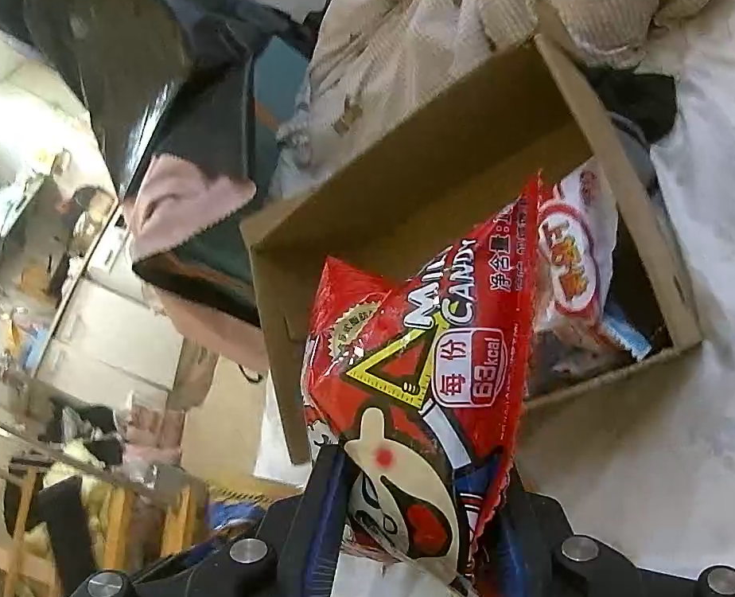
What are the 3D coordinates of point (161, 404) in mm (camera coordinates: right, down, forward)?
(-1174, 578, 2562)

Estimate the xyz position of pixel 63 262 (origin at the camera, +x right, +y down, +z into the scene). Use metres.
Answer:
(-1.968, -0.264, 2.723)

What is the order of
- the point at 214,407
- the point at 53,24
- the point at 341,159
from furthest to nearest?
the point at 214,407
the point at 53,24
the point at 341,159

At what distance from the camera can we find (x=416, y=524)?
9.3 cm

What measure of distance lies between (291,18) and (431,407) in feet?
5.44

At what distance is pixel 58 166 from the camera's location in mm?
2779

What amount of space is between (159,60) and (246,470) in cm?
132.6

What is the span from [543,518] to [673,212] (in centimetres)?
28.3

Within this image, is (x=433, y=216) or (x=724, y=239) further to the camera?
(x=433, y=216)

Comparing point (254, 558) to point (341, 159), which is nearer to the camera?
point (254, 558)

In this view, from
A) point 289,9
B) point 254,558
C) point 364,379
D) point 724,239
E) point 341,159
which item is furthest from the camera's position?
point 289,9

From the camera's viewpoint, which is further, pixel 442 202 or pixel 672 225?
pixel 442 202

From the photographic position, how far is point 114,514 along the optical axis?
1.53 metres

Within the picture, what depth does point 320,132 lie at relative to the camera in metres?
0.79

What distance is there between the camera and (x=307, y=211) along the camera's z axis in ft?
1.21

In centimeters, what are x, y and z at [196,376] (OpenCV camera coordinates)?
(-92.2, 40.2, 250.3)

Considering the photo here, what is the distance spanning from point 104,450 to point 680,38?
2601mm

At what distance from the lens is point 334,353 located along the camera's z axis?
11.5 centimetres

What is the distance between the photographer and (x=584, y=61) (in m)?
0.36

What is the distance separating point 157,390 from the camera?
259.0 cm

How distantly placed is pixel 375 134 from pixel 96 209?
2.81 metres

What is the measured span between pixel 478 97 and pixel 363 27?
0.51 metres

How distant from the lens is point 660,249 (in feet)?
0.70
